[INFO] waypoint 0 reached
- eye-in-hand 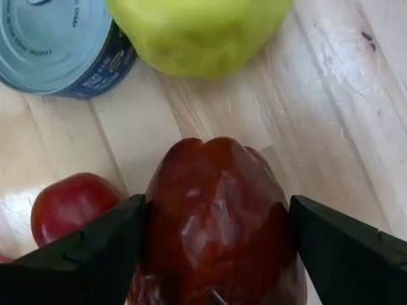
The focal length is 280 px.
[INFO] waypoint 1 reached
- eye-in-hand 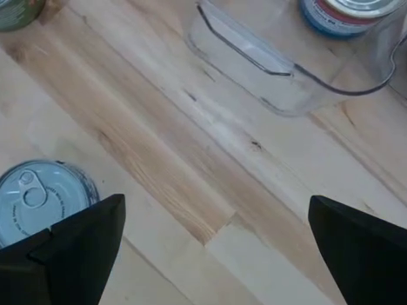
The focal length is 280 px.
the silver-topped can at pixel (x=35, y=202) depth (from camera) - 23.4 cm
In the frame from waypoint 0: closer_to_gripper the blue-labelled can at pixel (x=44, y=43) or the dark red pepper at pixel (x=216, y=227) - the dark red pepper
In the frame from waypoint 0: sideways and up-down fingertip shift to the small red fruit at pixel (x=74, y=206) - 6.7 cm left and 1.4 cm down
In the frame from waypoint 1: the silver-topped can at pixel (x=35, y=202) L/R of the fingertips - left
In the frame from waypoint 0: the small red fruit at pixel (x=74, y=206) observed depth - 13.6 cm
